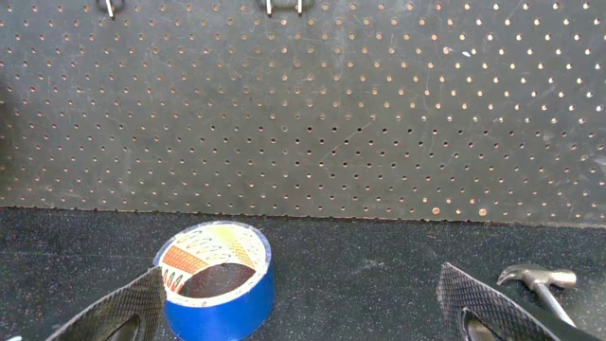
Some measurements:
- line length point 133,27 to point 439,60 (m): 0.292
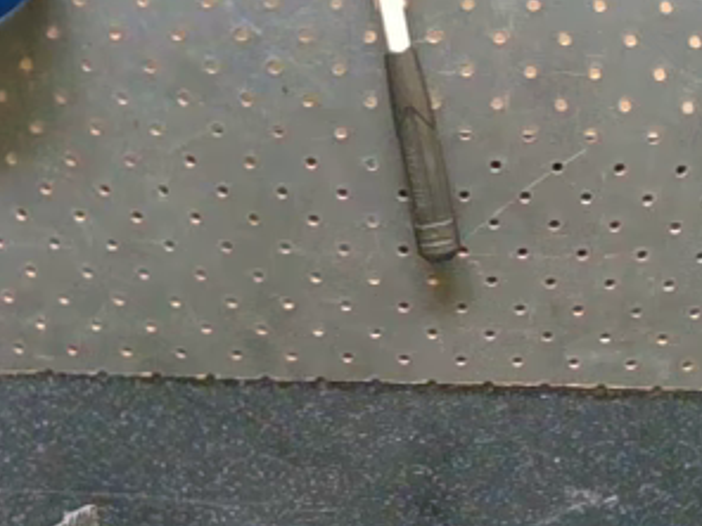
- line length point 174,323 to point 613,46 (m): 0.224
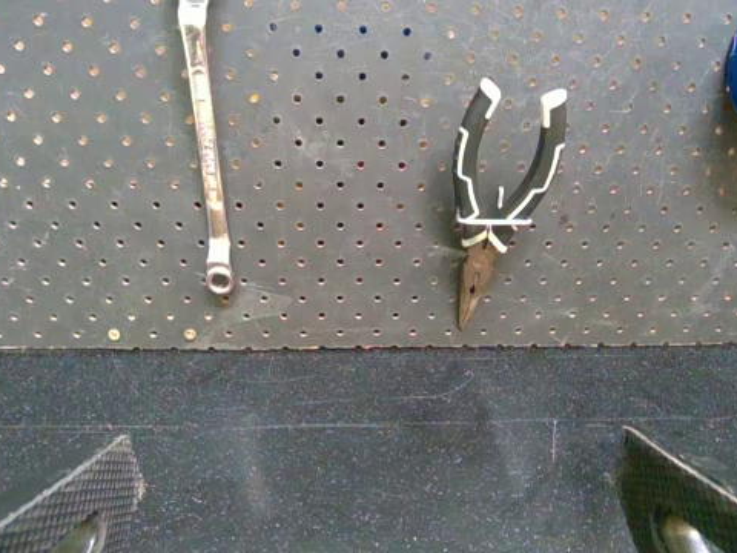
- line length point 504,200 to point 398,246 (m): 0.076
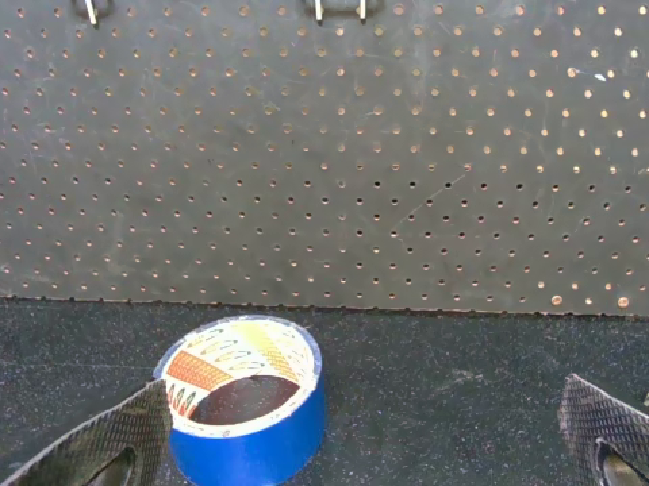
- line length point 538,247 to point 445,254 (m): 0.068
